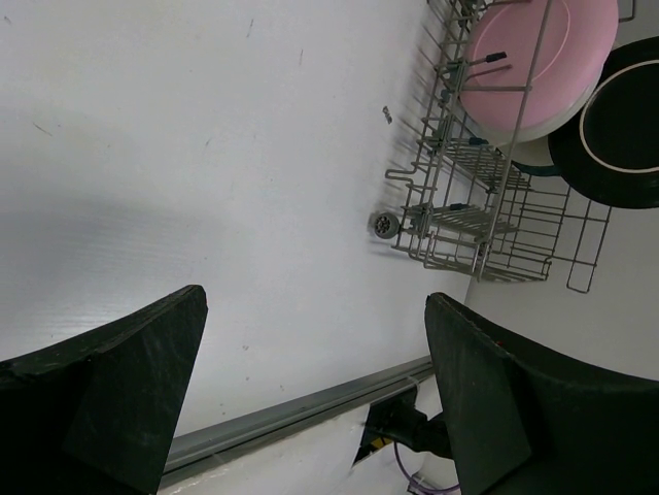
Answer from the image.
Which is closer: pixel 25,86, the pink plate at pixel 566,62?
pixel 25,86

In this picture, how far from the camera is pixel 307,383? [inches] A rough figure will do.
21

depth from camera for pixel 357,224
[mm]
535

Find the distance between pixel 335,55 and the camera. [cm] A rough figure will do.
42

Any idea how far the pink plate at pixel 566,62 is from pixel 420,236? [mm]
254

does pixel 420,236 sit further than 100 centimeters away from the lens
no

